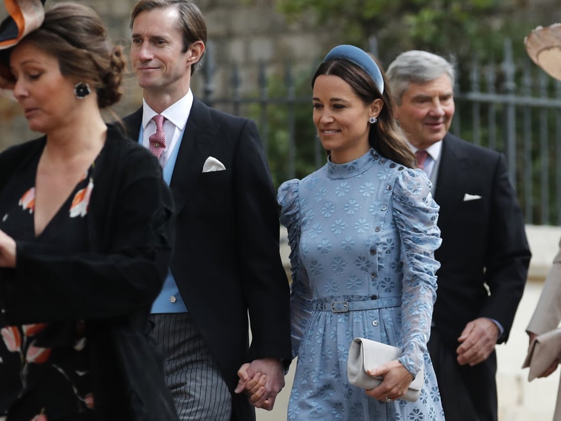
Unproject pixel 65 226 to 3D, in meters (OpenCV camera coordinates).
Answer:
(-0.54, 0.04, 5.71)

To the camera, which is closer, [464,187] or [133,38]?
[133,38]

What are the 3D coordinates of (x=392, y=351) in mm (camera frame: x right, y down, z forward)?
(353, 444, 7168)

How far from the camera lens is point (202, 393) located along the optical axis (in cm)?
751

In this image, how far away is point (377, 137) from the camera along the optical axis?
794 cm

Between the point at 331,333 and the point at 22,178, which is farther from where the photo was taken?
the point at 331,333

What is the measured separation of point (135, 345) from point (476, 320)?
3.89m

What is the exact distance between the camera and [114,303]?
18.2ft

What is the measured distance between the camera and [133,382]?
5595mm

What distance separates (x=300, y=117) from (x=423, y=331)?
469 inches

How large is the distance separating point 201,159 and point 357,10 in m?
15.5

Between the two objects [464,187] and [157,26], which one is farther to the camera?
[464,187]

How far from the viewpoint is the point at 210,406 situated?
24.7 feet

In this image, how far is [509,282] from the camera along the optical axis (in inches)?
377

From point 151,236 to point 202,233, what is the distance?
2.06m

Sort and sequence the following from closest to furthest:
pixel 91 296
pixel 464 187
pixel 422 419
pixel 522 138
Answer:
pixel 91 296 → pixel 422 419 → pixel 464 187 → pixel 522 138

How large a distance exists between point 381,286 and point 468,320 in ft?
6.80

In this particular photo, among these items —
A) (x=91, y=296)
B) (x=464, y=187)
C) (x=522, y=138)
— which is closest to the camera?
(x=91, y=296)

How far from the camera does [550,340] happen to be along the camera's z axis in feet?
31.2

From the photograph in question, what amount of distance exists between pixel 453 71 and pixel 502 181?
37.7 inches

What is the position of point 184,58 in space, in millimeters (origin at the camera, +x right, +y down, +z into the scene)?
(-340, -537, 8067)

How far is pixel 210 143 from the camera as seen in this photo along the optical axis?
25.9 feet

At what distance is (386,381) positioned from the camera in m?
7.05
